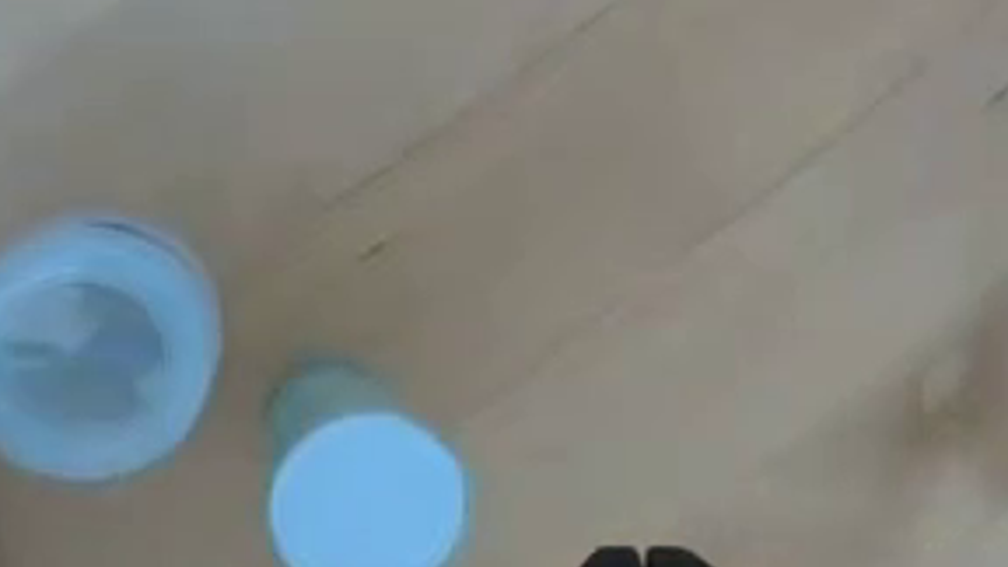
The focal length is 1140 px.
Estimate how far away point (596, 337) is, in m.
0.223
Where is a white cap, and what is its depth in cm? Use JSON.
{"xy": [365, 484], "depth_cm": 15.3}
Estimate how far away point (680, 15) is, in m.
0.214
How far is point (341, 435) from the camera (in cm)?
15.1
